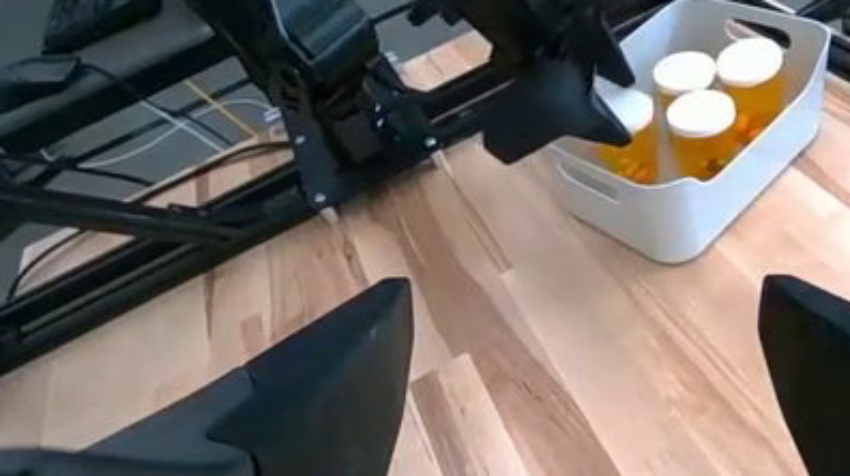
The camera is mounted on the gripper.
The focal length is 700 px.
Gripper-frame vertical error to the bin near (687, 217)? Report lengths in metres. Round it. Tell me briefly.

It's 0.12 metres down in the gripper's frame.

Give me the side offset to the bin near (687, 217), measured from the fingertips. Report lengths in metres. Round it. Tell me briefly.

Just about 0.09 metres right.

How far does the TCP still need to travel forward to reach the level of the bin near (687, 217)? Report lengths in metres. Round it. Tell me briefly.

Around 0.31 metres forward.

